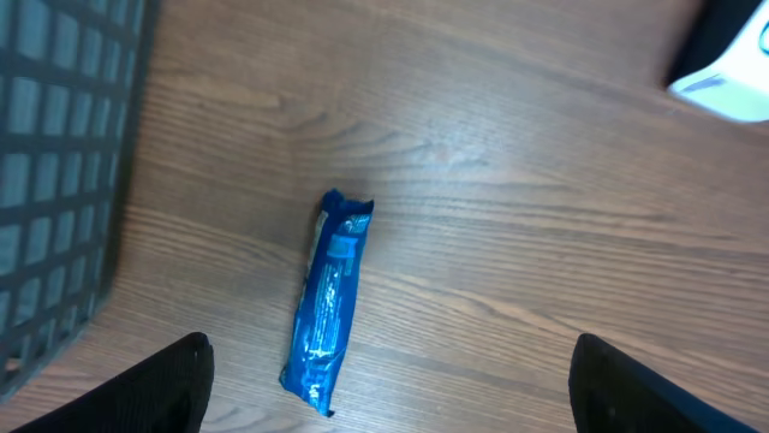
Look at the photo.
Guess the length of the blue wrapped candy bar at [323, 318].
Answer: It measures roughly 0.170 m.
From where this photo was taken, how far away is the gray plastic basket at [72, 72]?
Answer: Somewhere near 0.213 m.
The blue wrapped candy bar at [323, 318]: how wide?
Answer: Maybe 0.043 m.
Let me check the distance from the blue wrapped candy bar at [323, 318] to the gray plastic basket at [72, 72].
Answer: approx 0.227 m
